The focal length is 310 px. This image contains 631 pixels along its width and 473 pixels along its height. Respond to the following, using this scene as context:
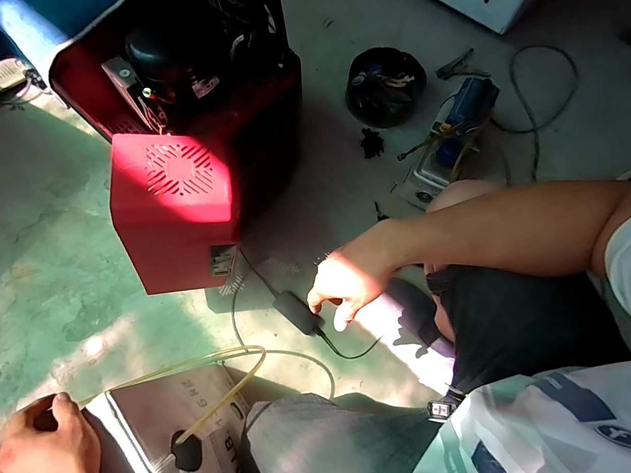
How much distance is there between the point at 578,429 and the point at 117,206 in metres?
0.514

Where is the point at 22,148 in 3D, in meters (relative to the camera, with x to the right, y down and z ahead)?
(-0.895, -0.271, 0.957)

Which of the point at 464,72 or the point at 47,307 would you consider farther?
the point at 464,72

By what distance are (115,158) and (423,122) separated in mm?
879

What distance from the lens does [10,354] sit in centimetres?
79.5

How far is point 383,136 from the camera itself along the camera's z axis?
1.010 m

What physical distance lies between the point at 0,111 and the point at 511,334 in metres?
1.522

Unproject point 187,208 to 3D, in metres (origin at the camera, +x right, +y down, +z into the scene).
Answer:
(-0.187, -0.041, 0.455)

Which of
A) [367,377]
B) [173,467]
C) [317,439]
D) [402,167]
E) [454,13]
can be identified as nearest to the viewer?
[173,467]

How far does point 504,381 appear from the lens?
35.9 cm

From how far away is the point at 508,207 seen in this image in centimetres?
32.3

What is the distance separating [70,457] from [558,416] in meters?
0.445

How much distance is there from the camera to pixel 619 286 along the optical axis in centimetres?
25.8

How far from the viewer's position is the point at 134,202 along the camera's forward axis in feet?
1.426

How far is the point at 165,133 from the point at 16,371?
769 millimetres

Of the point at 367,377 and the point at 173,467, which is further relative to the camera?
the point at 367,377

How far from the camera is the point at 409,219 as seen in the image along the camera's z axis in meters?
0.341

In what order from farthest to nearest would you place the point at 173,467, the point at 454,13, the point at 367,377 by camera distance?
the point at 454,13, the point at 367,377, the point at 173,467

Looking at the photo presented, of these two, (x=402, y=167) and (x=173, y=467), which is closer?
(x=173, y=467)

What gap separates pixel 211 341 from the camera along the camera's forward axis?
80.1 centimetres

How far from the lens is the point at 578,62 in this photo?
1.077 metres

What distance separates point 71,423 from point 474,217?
503mm

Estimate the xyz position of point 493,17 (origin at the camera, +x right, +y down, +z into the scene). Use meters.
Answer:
(0.581, -0.714, 1.018)
